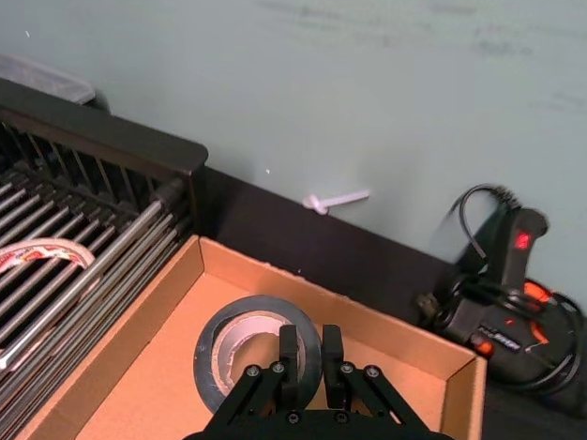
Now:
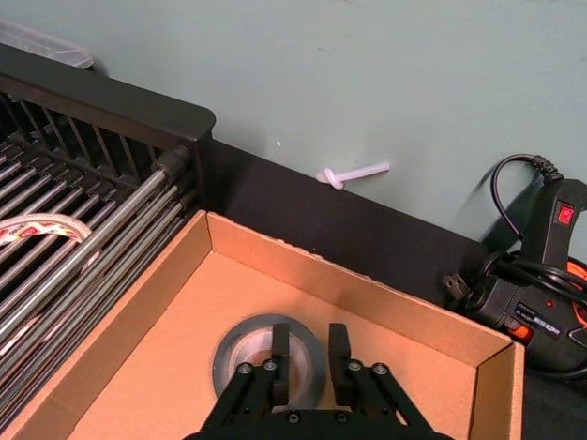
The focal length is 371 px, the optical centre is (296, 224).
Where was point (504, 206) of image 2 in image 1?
[473, 232]
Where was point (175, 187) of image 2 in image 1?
[171, 215]
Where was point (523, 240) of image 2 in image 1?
[488, 263]
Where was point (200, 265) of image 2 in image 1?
[193, 286]
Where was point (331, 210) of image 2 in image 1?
[316, 234]
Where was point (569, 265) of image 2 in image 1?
[528, 285]
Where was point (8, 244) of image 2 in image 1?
[14, 267]
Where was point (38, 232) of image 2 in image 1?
[43, 255]
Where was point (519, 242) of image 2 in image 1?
[487, 264]
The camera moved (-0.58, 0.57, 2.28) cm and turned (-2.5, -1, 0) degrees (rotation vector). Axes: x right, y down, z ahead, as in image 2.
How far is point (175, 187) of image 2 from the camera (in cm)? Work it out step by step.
Match in image 1: (171, 215)
Lens distortion: small
With the camera's turn undone = (171, 215) rotated by (2.5, 1, 0) degrees = (178, 199)
Shift in y = 199 − 187 = 12 px
Pixels from centre = 199 − 224 = -25 px
Depth = (focal length × move down − pixels from centre × move ahead) ÷ shift = (371 × 0.57 − (-25) × 2.28) ÷ 12 = (211.47 − (-57)) ÷ 12 = 268.47 ÷ 12 = 22.4 cm
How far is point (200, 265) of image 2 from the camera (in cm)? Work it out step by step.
Match in image 1: (193, 286)
Lens distortion: small
With the camera's turn undone = (193, 286) rotated by (2.5, 1, 0) degrees = (201, 269)
Shift in y = 269 − 265 = 4 px, too small to triangulate
Depth ≈ 25.7 cm
